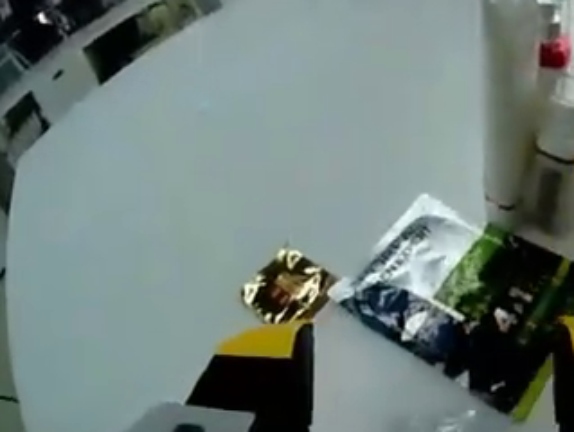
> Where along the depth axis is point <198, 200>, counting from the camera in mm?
roughly 414 mm
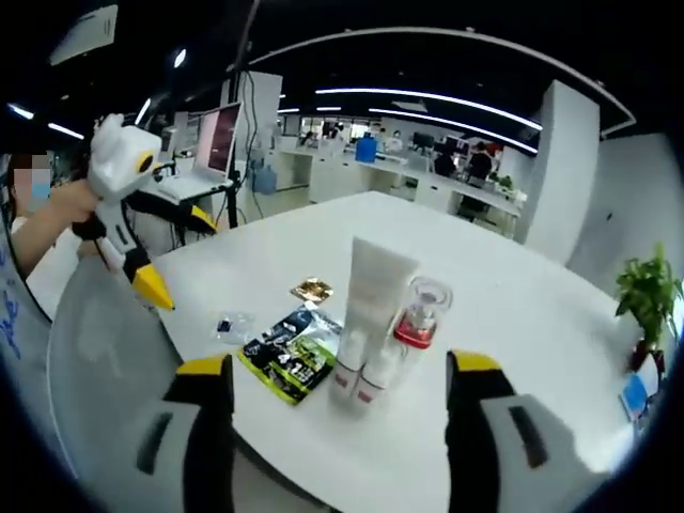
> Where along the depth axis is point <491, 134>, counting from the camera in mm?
roughly 3580 mm
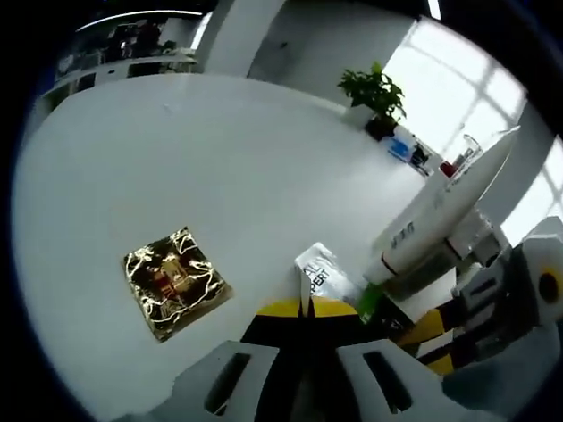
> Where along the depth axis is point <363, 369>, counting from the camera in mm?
roughly 40 mm
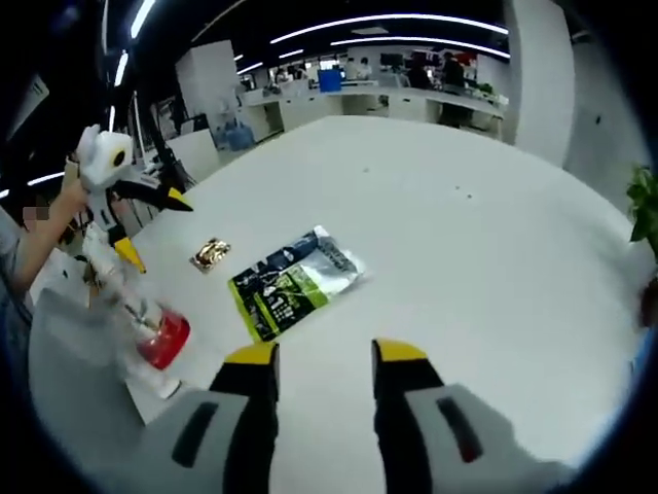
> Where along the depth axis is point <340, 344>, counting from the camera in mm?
roughly 196 mm
